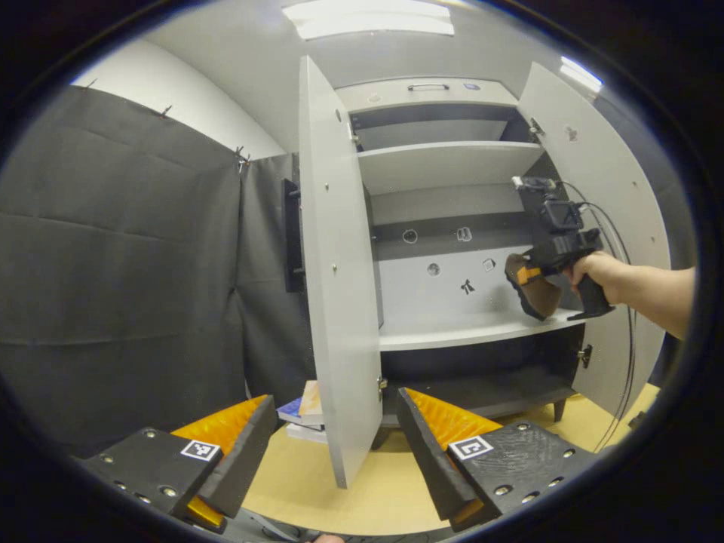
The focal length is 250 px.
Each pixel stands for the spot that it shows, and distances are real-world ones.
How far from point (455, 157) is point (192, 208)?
3.405ft

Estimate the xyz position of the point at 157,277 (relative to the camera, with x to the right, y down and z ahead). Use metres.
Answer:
(-0.742, 0.025, 0.646)

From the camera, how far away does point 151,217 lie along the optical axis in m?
0.637

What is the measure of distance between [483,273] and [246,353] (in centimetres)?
108.0

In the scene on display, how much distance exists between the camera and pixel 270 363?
3.264 feet

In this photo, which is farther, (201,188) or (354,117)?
(201,188)

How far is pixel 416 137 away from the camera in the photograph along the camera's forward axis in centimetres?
62.5

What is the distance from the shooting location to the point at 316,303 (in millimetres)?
185

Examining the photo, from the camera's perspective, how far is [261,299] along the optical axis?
1021 millimetres

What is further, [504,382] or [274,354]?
[274,354]

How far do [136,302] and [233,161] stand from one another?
3.560 ft

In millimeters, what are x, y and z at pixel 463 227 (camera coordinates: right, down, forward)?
(311, -150, 677)

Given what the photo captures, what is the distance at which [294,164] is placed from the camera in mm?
1125

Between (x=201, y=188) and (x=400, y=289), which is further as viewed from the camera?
(x=201, y=188)

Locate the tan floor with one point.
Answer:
[374,490]

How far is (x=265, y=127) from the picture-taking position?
2.101m

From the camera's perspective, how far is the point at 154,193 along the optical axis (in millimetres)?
648

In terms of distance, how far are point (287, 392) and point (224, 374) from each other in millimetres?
322

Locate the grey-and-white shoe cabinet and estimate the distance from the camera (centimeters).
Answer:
[449, 170], 56.5 centimeters
